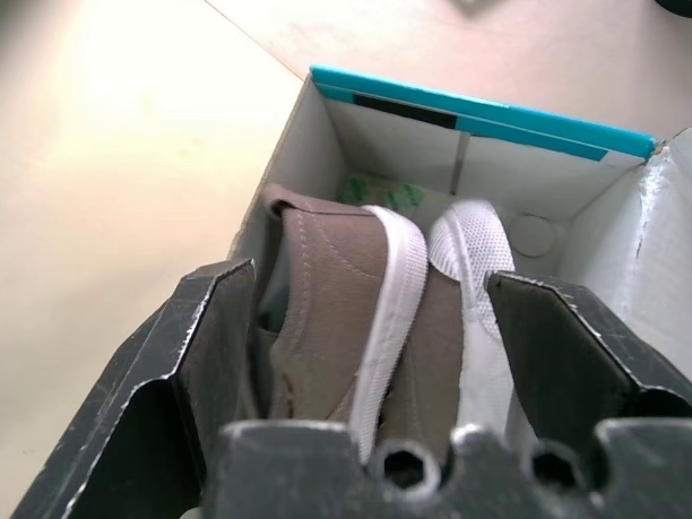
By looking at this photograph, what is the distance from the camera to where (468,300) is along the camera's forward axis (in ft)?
0.555

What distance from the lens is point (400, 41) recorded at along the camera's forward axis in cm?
26.8

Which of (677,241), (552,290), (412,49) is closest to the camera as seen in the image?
(552,290)

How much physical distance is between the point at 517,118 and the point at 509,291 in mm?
91

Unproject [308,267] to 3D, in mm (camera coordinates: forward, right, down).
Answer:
(160, -13, 3)

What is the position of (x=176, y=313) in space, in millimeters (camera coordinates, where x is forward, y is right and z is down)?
(68, -26, 8)

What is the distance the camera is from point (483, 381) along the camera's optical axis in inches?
6.13

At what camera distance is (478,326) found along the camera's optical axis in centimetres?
16.3

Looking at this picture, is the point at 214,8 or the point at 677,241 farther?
the point at 214,8

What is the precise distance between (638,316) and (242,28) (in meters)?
0.274

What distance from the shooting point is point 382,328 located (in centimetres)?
16.5

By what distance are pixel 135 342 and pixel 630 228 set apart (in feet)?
0.494

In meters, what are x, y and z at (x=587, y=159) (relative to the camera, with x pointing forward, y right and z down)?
(0.163, 0.088, -0.036)

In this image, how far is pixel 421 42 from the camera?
10.45 inches

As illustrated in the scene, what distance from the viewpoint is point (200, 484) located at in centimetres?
6.5

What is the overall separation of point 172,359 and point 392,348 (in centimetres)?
11.5

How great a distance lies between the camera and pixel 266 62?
28.0cm

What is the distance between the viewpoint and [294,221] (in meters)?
0.163

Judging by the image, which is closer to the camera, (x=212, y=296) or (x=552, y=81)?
(x=212, y=296)

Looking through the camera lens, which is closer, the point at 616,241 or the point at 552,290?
the point at 552,290

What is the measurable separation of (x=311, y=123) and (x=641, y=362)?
161 millimetres

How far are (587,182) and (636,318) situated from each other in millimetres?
63

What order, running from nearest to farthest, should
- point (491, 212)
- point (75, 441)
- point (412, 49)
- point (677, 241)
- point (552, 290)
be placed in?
1. point (75, 441)
2. point (552, 290)
3. point (677, 241)
4. point (491, 212)
5. point (412, 49)
